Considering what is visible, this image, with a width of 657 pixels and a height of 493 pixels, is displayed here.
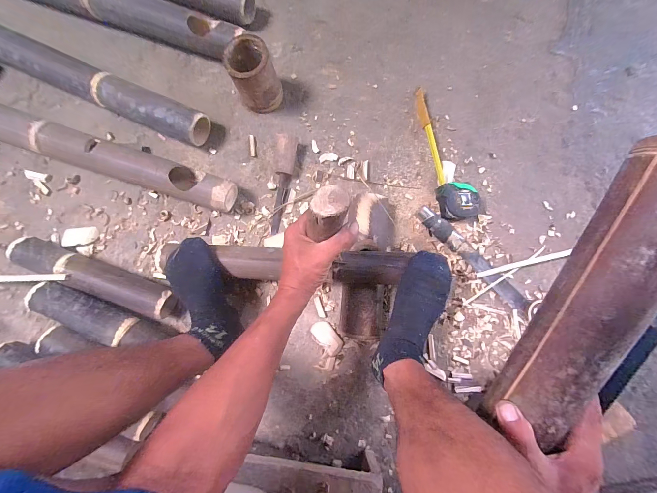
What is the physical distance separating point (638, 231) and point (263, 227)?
533 mm

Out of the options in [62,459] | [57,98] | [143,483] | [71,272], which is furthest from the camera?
[57,98]

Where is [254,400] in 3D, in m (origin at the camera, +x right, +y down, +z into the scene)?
(-0.080, 0.166, 0.304)

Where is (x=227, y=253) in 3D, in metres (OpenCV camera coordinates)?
(-0.184, 0.012, 0.516)

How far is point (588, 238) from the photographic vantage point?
24.7cm

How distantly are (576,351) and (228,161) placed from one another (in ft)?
2.057

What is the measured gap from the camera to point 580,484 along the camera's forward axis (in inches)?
9.90

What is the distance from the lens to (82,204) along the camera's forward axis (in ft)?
1.933

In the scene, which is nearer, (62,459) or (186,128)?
(62,459)

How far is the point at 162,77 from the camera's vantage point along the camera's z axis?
0.624 meters

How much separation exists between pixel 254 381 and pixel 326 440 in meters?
0.331

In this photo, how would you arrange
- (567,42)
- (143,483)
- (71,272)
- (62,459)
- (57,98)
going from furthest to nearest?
(567,42), (57,98), (71,272), (62,459), (143,483)

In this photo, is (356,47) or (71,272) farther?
(356,47)

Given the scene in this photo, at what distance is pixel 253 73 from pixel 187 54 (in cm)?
23.8

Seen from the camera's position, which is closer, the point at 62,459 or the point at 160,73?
the point at 62,459

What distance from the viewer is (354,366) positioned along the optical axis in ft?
1.847

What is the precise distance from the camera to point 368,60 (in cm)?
64.8

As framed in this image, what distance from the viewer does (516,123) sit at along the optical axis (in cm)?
64.2

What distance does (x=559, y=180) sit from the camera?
629mm

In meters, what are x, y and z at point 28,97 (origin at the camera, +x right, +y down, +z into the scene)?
(-0.653, -0.325, 0.612)

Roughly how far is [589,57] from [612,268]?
74.6 cm

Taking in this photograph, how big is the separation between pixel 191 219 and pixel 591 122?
3.009 feet

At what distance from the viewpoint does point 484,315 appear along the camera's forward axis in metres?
0.579
